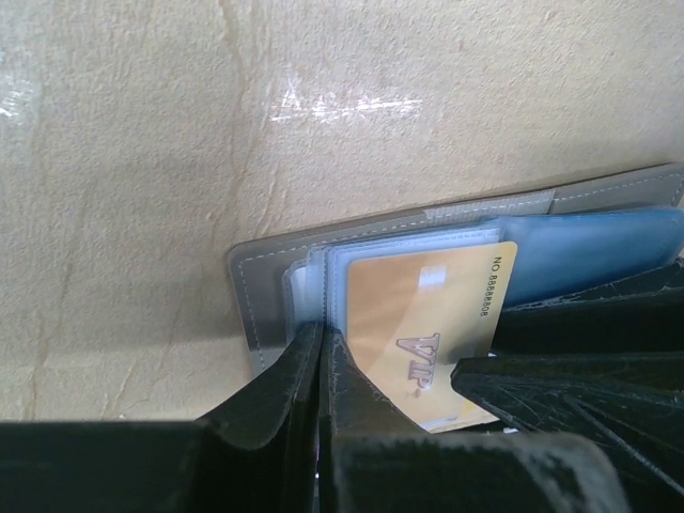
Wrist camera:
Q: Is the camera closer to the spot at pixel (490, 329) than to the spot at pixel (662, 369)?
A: no
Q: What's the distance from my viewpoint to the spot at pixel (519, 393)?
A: approximately 5.7 inches
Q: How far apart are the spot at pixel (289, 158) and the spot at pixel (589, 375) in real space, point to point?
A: approximately 4.1 inches
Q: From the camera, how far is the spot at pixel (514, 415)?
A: approximately 6.0 inches
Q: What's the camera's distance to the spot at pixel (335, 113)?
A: approximately 4.3 inches
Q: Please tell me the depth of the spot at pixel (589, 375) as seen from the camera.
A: approximately 5.1 inches
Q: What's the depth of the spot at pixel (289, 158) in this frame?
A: approximately 4.5 inches
